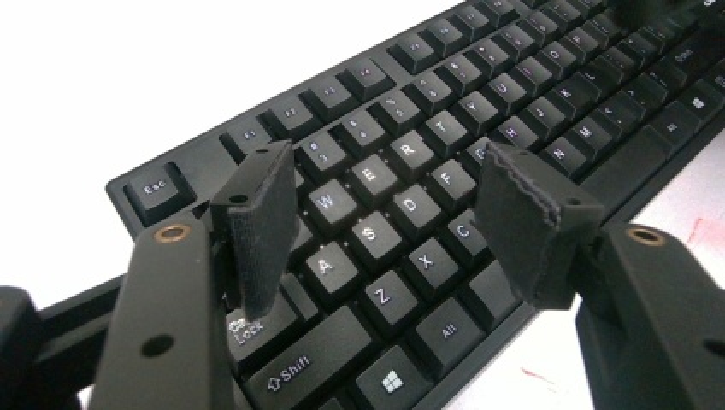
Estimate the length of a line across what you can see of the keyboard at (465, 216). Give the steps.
Actual span ≈ 13.1 cm
Edges: (378, 45), (522, 327)
Span in pixels = √((522 − 378)² + (327 − 45)²) = 317 px
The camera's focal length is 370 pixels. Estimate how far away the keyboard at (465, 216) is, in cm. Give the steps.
Depth = focal length × actual span / span in pixels = 370 × 13.1 / 317 = 15.3 cm
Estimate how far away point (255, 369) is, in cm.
11.1
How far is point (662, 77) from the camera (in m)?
0.175
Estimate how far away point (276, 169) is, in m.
0.092
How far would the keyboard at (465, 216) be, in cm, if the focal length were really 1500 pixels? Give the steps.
Depth = focal length × actual span / span in pixels = 1500 × 13.1 / 317 = 62.0 cm
